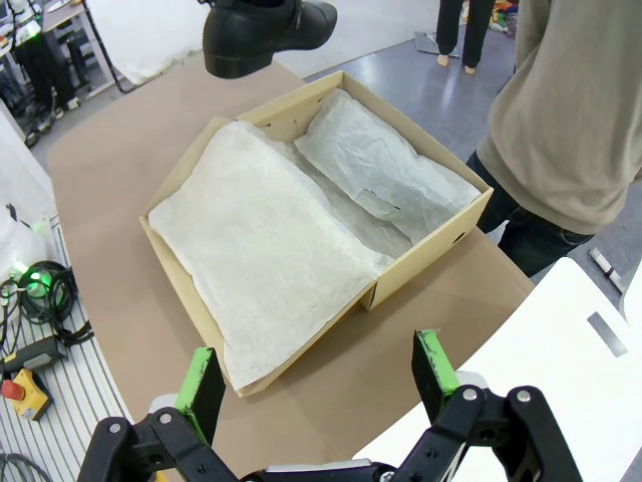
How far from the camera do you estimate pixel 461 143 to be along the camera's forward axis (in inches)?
73.91

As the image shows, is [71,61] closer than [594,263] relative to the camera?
No

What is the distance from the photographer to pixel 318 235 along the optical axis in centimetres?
42.3

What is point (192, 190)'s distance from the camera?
21.17 inches

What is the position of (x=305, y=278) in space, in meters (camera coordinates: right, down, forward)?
(-0.019, 0.034, 0.424)

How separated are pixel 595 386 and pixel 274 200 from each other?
1.617ft

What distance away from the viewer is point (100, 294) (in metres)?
0.517

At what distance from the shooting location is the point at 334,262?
40.7cm

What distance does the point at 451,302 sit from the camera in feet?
1.626

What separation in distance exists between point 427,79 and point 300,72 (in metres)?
0.858

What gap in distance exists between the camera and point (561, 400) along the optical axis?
1.189ft

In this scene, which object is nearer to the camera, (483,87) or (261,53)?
(261,53)

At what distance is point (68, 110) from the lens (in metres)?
2.262

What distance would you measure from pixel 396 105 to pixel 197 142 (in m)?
1.800

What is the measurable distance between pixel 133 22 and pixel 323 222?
2487 millimetres

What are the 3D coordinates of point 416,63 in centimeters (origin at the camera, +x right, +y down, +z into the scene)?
(67.5, -131.8, 229.4)

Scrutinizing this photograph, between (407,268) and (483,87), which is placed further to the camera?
(483,87)

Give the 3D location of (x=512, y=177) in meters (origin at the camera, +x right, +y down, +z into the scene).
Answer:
(0.378, -0.144, 0.646)

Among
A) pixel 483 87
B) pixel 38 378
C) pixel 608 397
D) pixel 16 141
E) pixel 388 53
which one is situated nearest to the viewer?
pixel 608 397

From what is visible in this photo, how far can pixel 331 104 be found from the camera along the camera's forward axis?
59.1cm

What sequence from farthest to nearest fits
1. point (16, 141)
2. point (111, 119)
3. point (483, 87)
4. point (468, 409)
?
point (483, 87) → point (16, 141) → point (111, 119) → point (468, 409)

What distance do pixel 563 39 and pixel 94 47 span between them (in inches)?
112.94

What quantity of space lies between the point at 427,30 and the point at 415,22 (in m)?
0.157
